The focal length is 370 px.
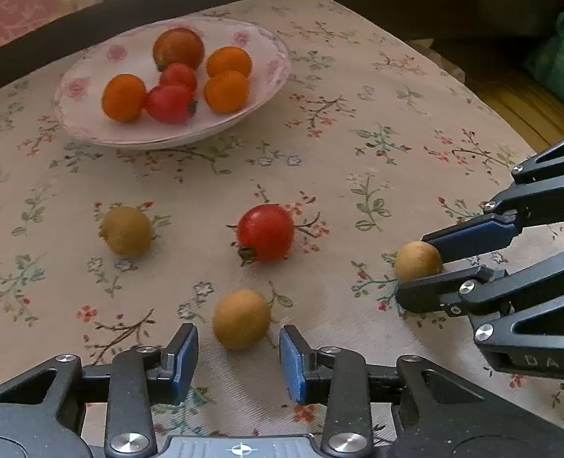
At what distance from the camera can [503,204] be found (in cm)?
15.4

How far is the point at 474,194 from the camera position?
0.229m

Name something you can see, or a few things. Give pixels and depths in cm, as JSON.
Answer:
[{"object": "brown fruit", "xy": [240, 319], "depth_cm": 15.3}]

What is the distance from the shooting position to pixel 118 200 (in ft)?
0.708

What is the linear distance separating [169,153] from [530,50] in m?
1.298

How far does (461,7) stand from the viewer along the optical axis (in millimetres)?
567

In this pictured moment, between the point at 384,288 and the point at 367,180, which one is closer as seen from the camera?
the point at 384,288

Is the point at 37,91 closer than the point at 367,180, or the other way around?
the point at 367,180

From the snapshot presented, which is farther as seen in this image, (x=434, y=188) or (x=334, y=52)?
(x=334, y=52)

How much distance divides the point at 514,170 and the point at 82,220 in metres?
0.248

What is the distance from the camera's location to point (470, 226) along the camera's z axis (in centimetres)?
16.4

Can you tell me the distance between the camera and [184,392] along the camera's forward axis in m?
0.109

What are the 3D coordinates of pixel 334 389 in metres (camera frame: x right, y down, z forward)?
(0.013, 0.037, 0.081)

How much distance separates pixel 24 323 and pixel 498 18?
968 mm

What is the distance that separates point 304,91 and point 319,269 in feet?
0.526

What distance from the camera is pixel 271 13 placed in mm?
372

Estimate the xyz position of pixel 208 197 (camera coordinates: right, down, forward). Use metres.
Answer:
(-0.044, -0.019, 0.219)

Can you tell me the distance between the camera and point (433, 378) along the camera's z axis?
0.085 m
